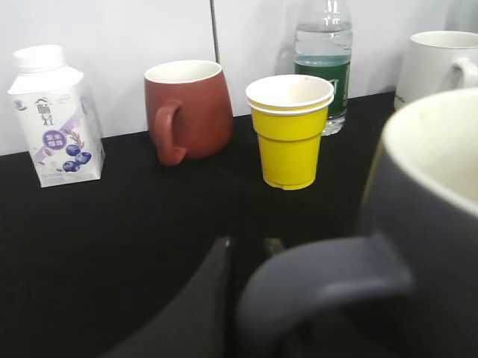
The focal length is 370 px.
The true width of the cup seen at (188, 102) is 84 mm.
The handle seen at (169, 154) has a depth from the camera of 331 mm.
The handle seen at (169, 154) lies at a distance from the cup seen at (188, 102) of about 52 mm.
The cup seen at (188, 102) lies at roughly 340 mm from the camera.
